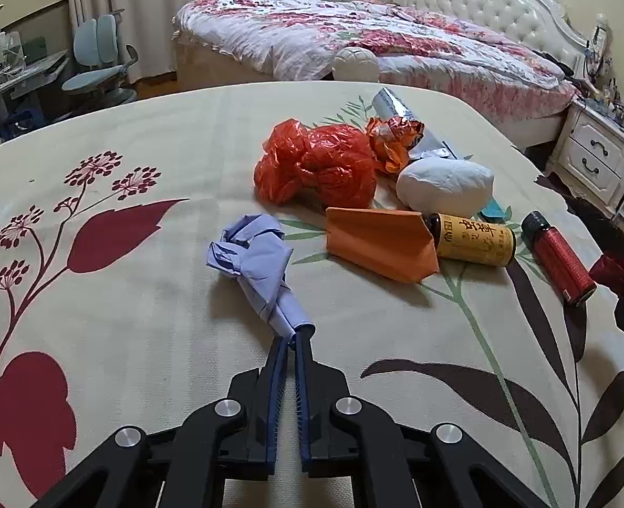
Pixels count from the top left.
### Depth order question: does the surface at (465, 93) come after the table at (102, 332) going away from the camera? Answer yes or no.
yes

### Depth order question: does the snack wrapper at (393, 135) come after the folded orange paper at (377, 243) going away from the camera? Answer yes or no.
yes

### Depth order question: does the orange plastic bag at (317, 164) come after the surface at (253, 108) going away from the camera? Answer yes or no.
no

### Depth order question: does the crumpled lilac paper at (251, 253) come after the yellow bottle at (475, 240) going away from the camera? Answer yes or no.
no

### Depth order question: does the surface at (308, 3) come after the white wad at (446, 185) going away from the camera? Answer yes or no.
yes

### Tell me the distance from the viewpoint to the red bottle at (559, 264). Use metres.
0.16

